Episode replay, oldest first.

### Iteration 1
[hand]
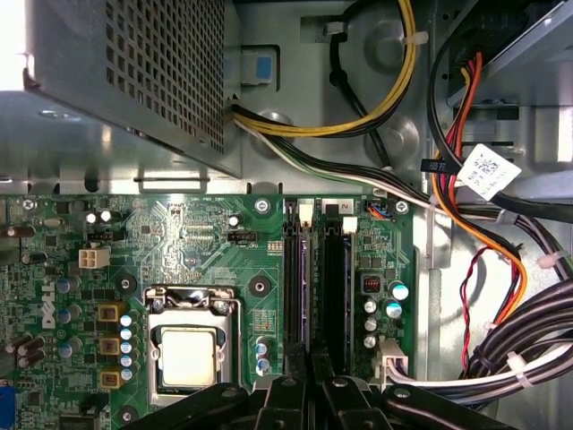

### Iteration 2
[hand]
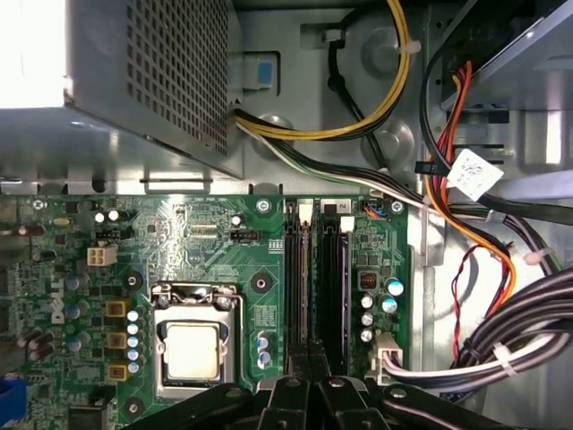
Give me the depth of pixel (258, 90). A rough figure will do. 207 mm
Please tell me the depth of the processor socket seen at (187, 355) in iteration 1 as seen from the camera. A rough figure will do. 188 mm
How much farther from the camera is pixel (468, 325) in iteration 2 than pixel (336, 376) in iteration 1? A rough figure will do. 89 mm
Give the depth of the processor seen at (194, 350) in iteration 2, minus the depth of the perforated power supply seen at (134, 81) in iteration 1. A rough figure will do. 117 mm
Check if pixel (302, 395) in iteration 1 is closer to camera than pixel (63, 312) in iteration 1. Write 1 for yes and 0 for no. 1
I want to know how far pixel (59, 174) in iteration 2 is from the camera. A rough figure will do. 177 mm
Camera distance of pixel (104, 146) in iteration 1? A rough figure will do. 97 mm
